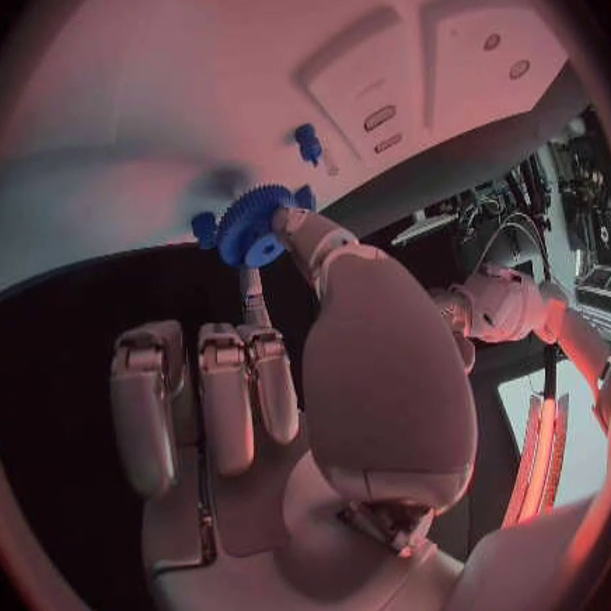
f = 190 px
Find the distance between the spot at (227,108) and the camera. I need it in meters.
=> It's 0.066 m away.
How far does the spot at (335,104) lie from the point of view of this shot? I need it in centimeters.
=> Estimated at 7.8 cm.
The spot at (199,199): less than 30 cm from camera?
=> Yes
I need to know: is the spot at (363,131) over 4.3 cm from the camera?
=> Yes
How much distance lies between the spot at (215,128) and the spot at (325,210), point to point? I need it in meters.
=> My estimate is 0.202 m.
